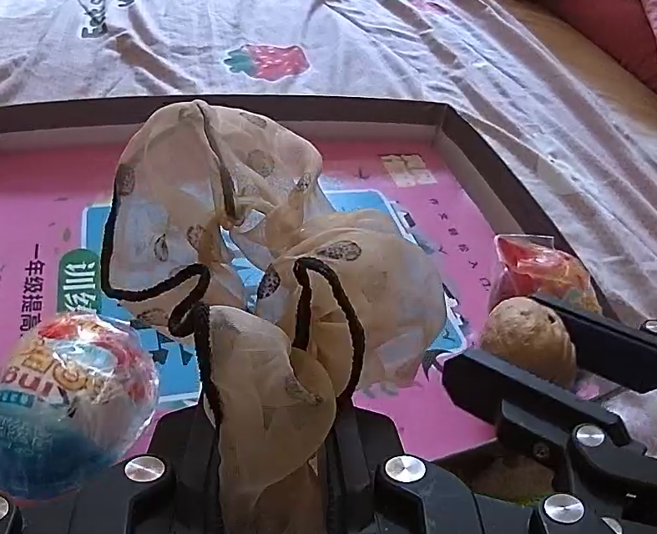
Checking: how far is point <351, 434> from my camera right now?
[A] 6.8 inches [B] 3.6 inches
[B]
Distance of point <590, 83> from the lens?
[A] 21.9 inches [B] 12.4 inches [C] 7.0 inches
[A]
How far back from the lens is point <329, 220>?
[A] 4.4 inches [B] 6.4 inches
[A]
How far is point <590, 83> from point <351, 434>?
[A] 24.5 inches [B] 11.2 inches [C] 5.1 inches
[A]
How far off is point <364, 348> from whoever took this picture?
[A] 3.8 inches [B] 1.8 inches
[A]
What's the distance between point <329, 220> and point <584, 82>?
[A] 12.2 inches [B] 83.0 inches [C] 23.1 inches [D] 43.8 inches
[C]
